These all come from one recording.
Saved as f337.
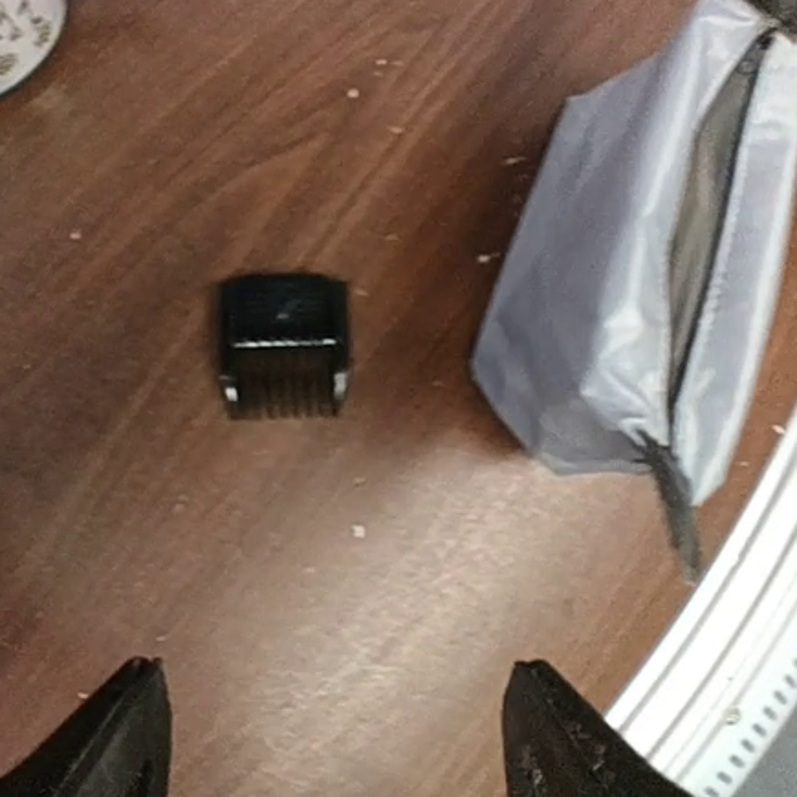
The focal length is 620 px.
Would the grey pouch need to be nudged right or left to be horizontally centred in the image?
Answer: left
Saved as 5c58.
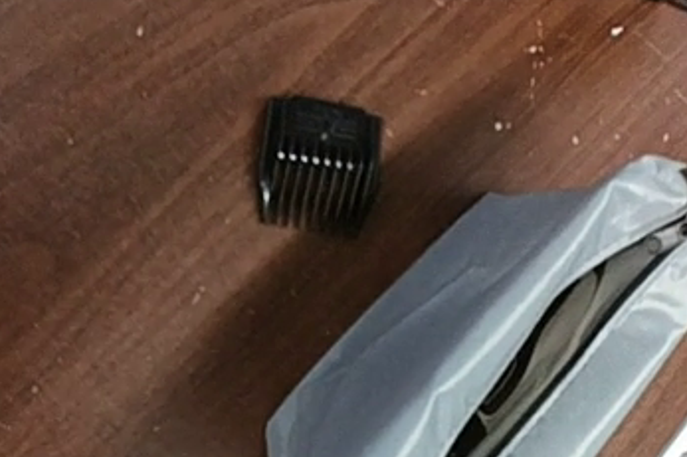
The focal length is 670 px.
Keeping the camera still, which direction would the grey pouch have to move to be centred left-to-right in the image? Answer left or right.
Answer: left
